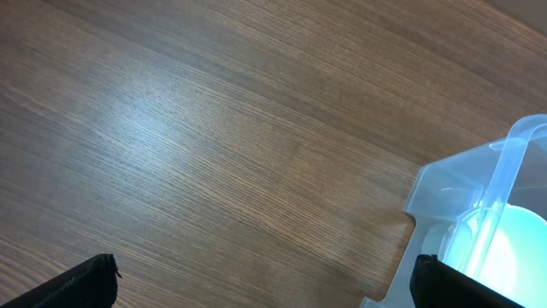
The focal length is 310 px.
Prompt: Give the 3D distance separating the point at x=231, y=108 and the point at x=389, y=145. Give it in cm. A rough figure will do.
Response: 18

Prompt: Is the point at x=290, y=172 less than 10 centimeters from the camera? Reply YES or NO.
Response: NO

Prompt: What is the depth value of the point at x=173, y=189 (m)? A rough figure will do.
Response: 0.31

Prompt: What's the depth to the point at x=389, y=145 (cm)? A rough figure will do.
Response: 35

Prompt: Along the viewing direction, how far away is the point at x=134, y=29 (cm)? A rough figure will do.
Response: 33

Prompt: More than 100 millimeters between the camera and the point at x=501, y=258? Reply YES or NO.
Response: YES

